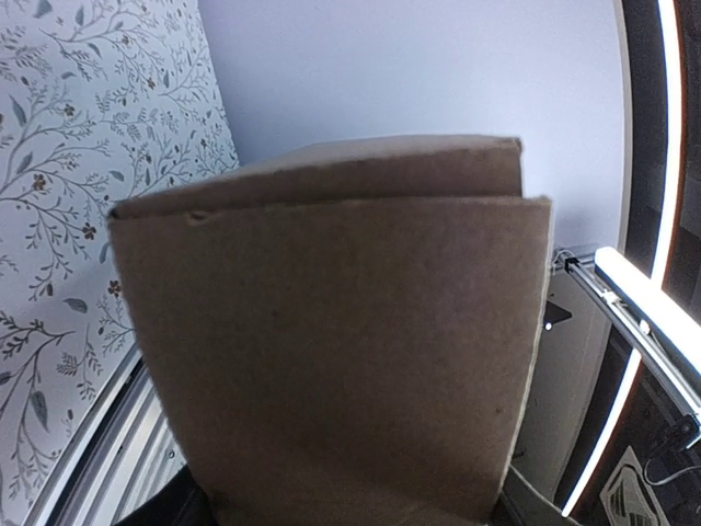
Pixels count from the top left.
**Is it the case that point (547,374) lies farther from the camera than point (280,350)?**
Yes

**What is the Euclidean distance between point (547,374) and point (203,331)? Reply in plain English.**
Estimated: 4351 millimetres.

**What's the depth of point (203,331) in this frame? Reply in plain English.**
I'd say 55 millimetres.

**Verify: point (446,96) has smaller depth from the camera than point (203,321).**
No

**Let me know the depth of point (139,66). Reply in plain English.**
Estimated at 399 millimetres.

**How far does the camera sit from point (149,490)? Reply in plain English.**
The camera is 63 millimetres from point (149,490).

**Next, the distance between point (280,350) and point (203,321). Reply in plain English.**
Approximately 13 millimetres.

